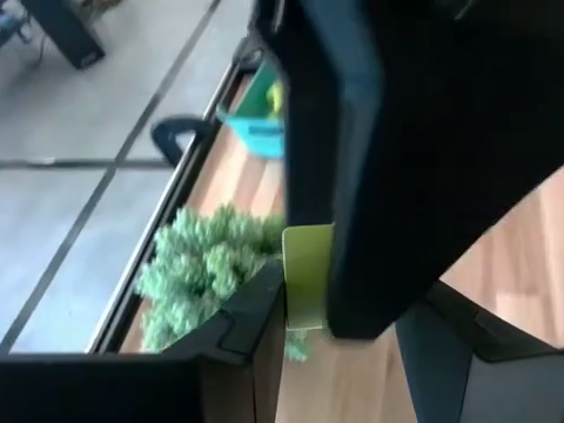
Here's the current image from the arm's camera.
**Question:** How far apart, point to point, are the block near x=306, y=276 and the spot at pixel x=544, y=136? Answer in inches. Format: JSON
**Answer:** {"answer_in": 2.3}

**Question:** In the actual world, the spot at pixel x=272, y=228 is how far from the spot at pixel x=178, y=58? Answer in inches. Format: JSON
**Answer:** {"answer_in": 107.2}

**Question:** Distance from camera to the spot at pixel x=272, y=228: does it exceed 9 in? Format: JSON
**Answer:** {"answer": true}

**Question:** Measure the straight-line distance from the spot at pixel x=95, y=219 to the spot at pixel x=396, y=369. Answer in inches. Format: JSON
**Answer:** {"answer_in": 76.0}

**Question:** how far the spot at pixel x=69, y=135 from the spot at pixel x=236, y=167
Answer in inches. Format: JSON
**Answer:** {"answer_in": 96.3}

